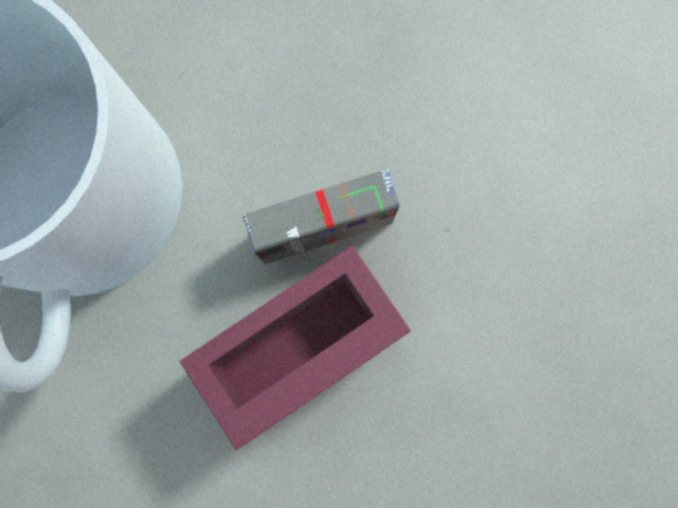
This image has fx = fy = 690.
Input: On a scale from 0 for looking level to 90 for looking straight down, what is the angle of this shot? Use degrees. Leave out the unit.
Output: 82
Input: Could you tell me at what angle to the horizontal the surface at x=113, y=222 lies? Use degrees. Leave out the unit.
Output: 90
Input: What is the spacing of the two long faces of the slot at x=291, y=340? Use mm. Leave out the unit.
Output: 18
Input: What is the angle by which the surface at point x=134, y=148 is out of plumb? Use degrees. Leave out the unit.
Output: 0
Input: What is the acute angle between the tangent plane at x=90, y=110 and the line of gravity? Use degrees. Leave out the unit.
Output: 90
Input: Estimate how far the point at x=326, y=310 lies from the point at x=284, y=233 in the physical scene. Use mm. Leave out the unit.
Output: 38
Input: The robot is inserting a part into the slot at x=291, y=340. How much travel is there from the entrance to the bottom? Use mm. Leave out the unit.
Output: 32
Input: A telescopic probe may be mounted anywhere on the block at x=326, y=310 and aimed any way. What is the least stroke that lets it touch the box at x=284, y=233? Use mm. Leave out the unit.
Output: 10
